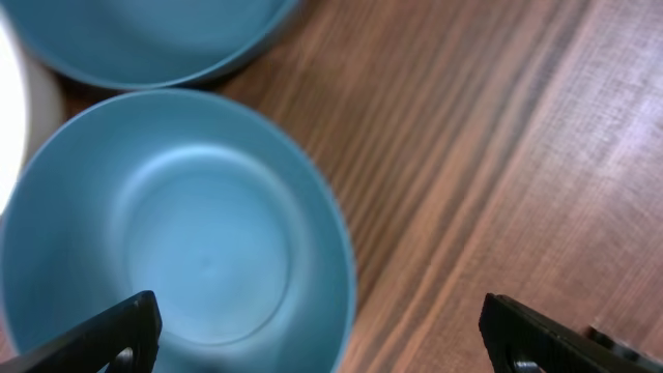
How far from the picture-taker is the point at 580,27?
0.19 m

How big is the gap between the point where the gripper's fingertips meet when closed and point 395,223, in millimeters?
121

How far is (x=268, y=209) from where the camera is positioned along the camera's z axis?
8.50 inches

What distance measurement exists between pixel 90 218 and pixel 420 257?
0.21m

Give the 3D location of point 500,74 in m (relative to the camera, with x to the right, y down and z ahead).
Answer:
(0.103, -0.066, 0.199)

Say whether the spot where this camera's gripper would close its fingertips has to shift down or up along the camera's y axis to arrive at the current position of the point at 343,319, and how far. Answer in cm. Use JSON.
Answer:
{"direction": "down", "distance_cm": 3.5}

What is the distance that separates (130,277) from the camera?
0.751 ft

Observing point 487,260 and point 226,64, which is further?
point 487,260

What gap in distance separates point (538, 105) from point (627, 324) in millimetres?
137

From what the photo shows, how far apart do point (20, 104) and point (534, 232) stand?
0.30m

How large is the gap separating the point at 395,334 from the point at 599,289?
0.400ft

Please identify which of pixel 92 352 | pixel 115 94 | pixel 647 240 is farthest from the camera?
pixel 115 94

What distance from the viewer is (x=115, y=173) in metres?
0.22

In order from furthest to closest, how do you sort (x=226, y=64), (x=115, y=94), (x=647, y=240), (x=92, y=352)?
(x=115, y=94) > (x=647, y=240) > (x=226, y=64) > (x=92, y=352)

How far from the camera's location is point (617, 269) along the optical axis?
0.19m

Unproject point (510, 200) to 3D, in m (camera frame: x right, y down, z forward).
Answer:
(0.109, 0.009, 0.200)

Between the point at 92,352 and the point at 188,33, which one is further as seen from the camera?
the point at 188,33

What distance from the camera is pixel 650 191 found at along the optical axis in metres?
0.19

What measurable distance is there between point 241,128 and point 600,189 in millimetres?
209

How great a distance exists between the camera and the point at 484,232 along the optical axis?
0.662 ft

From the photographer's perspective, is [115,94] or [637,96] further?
[115,94]

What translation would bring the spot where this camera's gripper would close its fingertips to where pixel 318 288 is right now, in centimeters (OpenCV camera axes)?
(-0.6, 2.8, 11.0)

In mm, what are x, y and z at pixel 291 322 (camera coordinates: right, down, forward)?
(-24, 88, 214)

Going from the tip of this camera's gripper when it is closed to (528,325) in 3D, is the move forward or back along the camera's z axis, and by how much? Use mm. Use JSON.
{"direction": "back", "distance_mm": 20}

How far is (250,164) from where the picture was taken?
0.21m

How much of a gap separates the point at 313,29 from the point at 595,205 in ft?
0.65

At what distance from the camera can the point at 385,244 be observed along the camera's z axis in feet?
0.69
